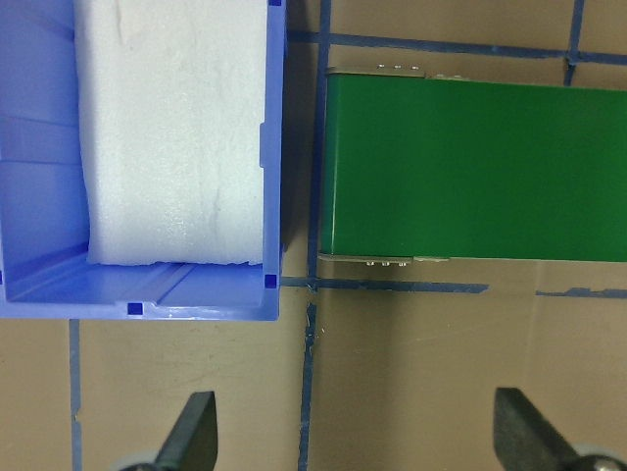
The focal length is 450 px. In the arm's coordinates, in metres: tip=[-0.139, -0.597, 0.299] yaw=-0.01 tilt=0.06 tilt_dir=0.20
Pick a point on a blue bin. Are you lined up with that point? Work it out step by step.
Blue bin: pixel (49, 280)
Where the gripper would land: (313, 263)
Offset right in the image ≈ -0.217 m
Offset up in the image ≈ 0.007 m, ignoring height (the point only appears below the landing spot because of the viewpoint)
Image right, in the arm's axes = (cos(yaw), sin(yaw)) = (cos(-0.01), sin(-0.01)) = (1.000, -0.010)
Image up, in the arm's axes = (-sin(yaw), cos(yaw)) = (0.010, 1.000)
Move = offset right · image right + offset up · image up = -0.217 · (1.000, -0.010) + 0.007 · (0.010, 1.000) = (-0.217, 0.009) m
New position = tip + move = (-0.139, -0.597) + (-0.217, 0.009) = (-0.356, -0.588) m
Length of the move = √((-0.217)² + 0.009²) = 0.217 m
Lined up (within 0.02 m)? 0.217 ≥ 0.02, so no
